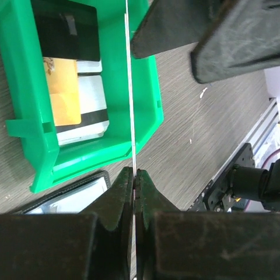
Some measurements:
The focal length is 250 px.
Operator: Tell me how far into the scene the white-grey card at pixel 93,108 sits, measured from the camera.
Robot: 25.8 centimetres or so.
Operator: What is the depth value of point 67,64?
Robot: 23.4 centimetres, roughly.
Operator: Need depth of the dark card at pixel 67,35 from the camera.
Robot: Around 23.3 centimetres.
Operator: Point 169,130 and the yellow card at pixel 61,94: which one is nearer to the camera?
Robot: The yellow card at pixel 61,94 is nearer.
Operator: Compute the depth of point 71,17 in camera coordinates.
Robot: It's 23.6 centimetres away.
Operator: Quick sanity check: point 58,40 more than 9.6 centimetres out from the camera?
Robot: yes
